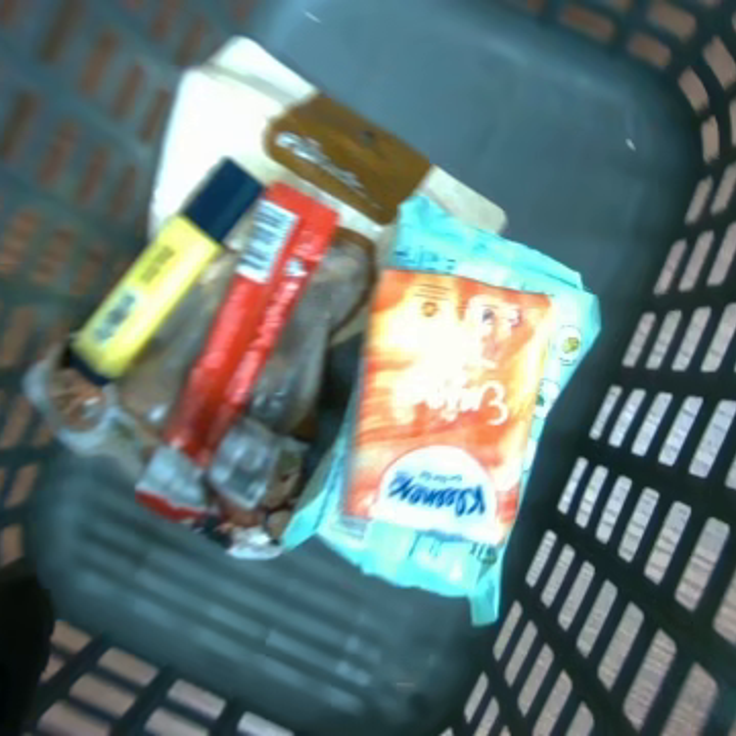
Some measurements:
the red packet seen at (295, 227) span = 0.12 metres
estimated width of the red packet seen at (295, 227) = 0.03 metres
